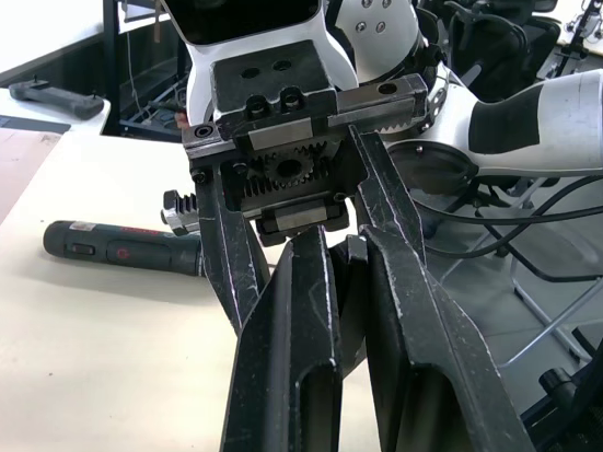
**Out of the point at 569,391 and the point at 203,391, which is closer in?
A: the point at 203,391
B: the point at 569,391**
A: the point at 203,391

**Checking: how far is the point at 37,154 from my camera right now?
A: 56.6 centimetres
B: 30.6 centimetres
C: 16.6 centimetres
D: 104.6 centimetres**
A: 56.6 centimetres

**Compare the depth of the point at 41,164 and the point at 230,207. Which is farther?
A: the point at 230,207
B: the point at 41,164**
B: the point at 41,164

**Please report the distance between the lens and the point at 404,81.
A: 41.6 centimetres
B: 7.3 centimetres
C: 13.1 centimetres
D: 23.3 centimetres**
C: 13.1 centimetres

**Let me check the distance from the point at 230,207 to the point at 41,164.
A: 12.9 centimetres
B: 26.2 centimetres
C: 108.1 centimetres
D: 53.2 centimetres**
D: 53.2 centimetres

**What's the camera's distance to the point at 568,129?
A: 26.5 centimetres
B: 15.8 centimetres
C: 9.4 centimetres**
A: 26.5 centimetres

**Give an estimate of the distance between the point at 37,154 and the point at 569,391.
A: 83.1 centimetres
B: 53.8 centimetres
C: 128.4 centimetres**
A: 83.1 centimetres

